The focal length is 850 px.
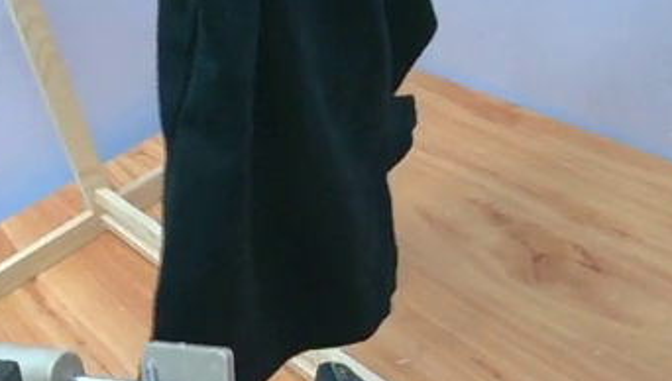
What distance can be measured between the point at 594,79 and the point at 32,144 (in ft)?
1.729

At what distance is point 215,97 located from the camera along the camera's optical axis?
205 mm

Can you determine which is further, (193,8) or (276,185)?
(276,185)

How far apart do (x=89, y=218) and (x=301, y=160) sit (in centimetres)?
55.7

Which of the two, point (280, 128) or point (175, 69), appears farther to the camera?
point (280, 128)

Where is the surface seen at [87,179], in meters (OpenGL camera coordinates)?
(-0.222, 0.010, -0.734)

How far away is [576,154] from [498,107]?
0.340 ft

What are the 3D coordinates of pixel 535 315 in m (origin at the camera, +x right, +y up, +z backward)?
(0.135, -0.088, -0.609)

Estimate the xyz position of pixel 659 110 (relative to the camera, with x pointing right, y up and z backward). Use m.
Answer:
(0.248, 0.060, -0.716)

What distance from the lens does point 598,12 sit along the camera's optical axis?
715 mm

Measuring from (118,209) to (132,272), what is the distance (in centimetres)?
5.8

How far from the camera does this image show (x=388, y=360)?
59.1cm

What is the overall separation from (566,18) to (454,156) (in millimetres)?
142

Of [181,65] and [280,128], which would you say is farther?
[280,128]

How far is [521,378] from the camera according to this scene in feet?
1.851

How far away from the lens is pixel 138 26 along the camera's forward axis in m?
0.871

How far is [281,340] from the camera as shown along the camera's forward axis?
262 mm

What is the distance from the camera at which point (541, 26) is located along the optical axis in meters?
0.768

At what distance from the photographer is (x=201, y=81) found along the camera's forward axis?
0.667ft

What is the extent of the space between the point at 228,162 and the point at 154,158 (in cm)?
66.8

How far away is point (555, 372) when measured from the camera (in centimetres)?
56.5
